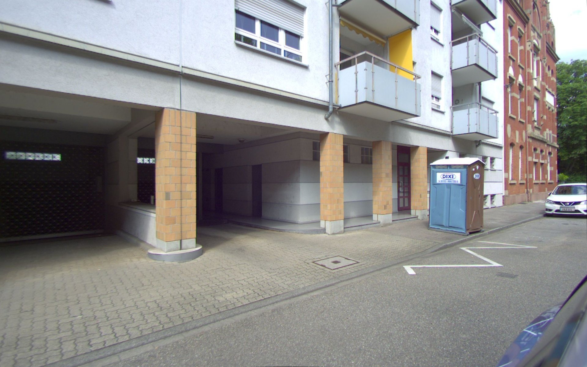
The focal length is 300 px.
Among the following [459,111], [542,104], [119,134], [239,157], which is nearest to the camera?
[119,134]

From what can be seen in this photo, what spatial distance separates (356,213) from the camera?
11.3 m

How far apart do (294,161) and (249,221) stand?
11.4 feet

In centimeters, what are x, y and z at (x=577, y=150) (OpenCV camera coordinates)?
(3647, -355, 3843)

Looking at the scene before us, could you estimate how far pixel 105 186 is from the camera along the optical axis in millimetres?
10640

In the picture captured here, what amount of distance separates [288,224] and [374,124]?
421 cm

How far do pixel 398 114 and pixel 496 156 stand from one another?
1180 cm

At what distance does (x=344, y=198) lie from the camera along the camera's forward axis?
8890 mm

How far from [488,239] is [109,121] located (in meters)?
10.6

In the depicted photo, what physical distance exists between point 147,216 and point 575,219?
52.1ft

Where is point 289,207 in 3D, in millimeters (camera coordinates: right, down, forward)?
(6, 864, 10048)

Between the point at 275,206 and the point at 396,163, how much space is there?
5885 mm

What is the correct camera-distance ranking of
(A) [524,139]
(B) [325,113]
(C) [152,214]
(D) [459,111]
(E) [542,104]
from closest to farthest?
(C) [152,214], (B) [325,113], (D) [459,111], (A) [524,139], (E) [542,104]

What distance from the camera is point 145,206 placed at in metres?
7.04

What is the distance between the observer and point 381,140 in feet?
33.6

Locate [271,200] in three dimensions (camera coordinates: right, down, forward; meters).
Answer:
(-0.63, 0.70, 10.79)

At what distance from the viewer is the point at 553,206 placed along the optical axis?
541 inches

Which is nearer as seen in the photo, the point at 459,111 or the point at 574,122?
the point at 459,111

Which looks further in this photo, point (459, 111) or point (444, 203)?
point (459, 111)

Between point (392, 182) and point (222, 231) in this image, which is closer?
point (222, 231)

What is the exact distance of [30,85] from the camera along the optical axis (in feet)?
14.6

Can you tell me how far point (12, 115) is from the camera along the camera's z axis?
7.17m

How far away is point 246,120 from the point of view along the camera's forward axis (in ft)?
22.9
